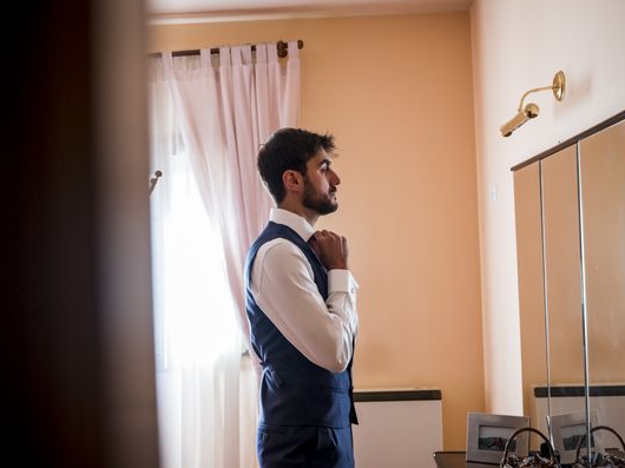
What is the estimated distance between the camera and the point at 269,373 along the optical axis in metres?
1.74

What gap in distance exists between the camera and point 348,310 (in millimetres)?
1667

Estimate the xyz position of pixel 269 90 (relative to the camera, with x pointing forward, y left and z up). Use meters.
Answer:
(3.36, 0.23, 0.75)

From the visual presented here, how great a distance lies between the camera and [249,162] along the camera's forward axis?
10.8 feet

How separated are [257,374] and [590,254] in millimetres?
1844

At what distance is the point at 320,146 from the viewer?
1872mm

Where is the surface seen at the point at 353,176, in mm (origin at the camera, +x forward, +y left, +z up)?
(3389, -213, 303)

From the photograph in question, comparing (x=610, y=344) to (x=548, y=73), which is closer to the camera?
(x=610, y=344)

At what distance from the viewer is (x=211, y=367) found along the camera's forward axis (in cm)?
327

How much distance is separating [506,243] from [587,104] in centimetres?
110

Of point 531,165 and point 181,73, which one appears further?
point 181,73

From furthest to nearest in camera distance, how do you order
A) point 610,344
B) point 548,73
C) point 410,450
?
point 410,450 → point 548,73 → point 610,344

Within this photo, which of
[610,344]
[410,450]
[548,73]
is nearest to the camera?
[610,344]

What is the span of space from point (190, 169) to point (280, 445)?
78.5 inches

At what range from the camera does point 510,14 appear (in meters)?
2.65

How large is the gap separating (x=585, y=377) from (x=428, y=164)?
1.75 meters

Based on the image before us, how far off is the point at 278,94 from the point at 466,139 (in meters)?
1.01

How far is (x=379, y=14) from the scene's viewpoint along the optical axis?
343 centimetres

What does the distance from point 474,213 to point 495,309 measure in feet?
1.81

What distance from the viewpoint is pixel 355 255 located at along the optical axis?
336 centimetres

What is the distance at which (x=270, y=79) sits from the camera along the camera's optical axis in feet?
11.0

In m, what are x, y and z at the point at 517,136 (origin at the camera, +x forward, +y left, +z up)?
(2.59, -0.82, 0.39)

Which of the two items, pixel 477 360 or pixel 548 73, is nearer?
pixel 548 73
